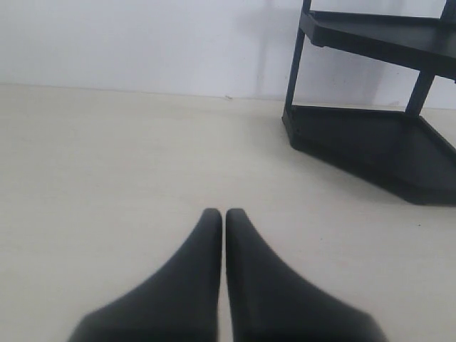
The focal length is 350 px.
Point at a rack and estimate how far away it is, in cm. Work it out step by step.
Position in the image: (393, 149)
Edge pixels: (369, 14), (369, 181)
Size in the image = 181 - 14 = 167 px
Physical size ~ 24.6 cm
Depth = focal length * physical size / size in the image = 350 * 24.6 / 167 = 51.6 cm
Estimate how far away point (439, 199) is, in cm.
43.5
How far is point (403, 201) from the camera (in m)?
0.44
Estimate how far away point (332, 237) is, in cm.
38.2
